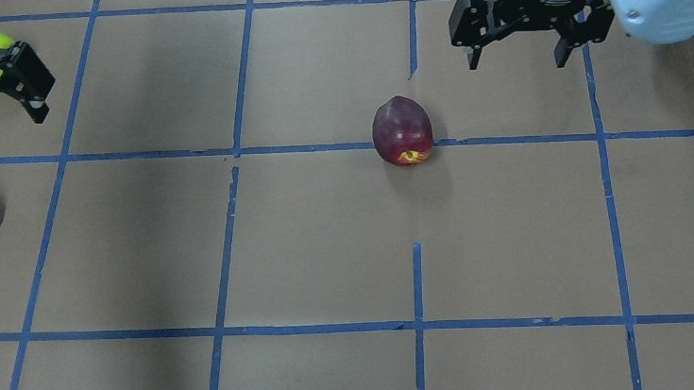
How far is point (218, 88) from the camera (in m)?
0.94
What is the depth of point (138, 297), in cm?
81.8
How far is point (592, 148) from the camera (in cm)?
86.8
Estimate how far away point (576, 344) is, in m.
0.77
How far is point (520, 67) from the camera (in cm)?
92.0
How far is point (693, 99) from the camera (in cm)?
89.2
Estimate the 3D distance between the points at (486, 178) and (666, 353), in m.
0.29
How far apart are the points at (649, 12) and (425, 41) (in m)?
0.59
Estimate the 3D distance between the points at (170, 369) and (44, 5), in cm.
60.9
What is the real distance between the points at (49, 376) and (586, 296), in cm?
64.5
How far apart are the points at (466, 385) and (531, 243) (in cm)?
19.0
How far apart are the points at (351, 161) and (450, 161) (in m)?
0.13
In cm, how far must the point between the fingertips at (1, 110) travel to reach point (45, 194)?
20.9
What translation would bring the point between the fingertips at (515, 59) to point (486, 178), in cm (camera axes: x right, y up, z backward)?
-0.6, -13.1, -17.5
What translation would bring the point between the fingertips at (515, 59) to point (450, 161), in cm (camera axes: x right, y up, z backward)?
-5.2, -10.9, -18.6
